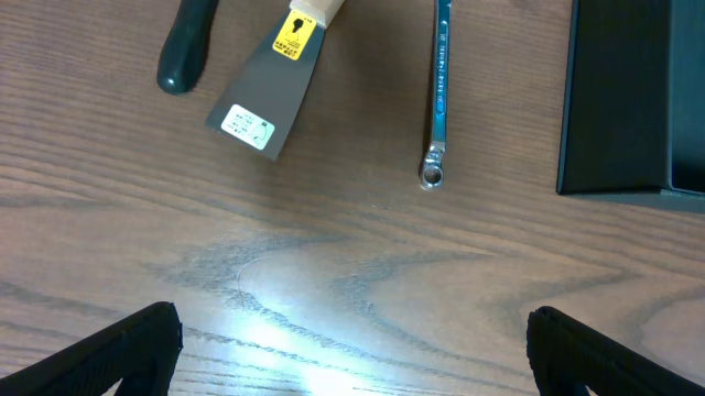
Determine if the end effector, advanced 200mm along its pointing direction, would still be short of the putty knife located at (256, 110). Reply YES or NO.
NO.

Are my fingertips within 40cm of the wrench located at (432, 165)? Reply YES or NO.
YES.

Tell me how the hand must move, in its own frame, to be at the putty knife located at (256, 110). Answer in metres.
Move the gripper 0.063m to the left, 0.022m up and 0.158m forward.

